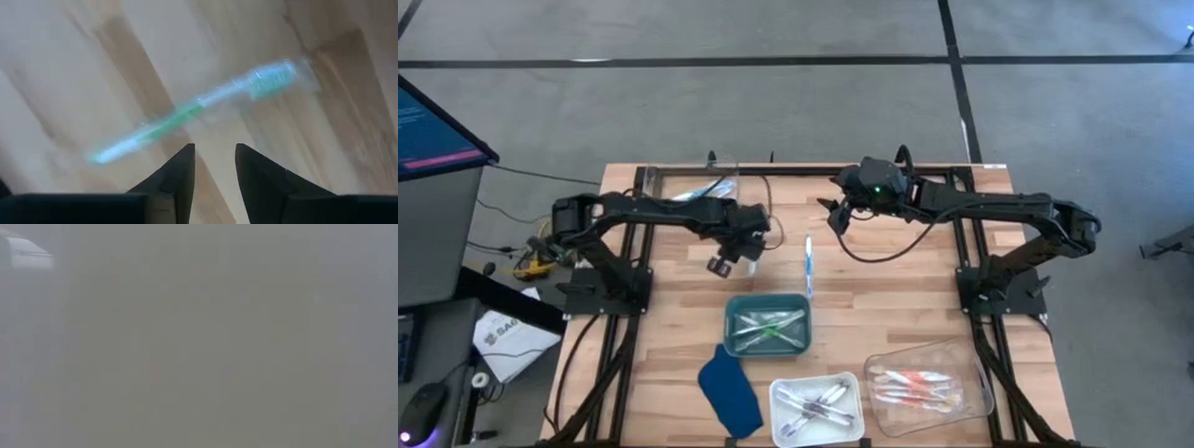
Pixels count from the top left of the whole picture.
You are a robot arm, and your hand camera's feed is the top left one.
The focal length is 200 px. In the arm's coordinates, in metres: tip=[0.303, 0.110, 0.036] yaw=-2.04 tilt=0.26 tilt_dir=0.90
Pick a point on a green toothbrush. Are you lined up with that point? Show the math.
Green toothbrush: pixel (194, 115)
Where the gripper would land: (230, 121)
Gap right in the image: about -0.028 m
Gap up in the image: about 0.003 m
Image right, in the arm's axes = (cos(yaw), sin(yaw)) = (cos(-2.04), sin(-2.04)) = (-0.452, -0.892)
Image up, in the arm's axes = (-sin(yaw), cos(yaw)) = (0.892, -0.452)
Move = gap right * image right + gap up * image up = -0.028 * (-0.452, -0.892) + 0.003 * (0.892, -0.452) = (0.015, 0.024) m
Goal = tip + move = (0.303, 0.110) + (0.015, 0.024) = (0.318, 0.134) m
Distance to move = sqrt(0.015^2 + 0.024^2) = 0.028 m
Lined up (within 0.02 m)? 0.028 >= 0.02, so no
